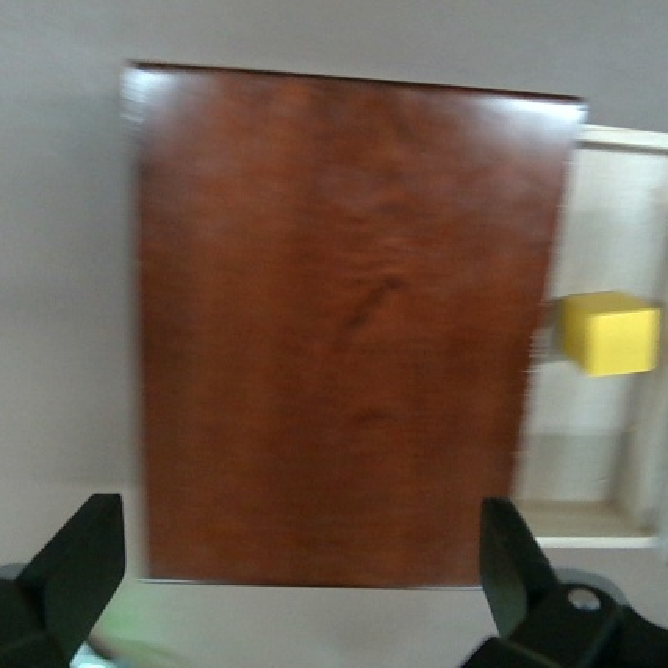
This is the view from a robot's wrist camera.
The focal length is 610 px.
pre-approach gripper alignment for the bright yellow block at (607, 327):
Right: 19 centimetres / up: 2 centimetres
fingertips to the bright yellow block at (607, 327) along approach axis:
25 centimetres
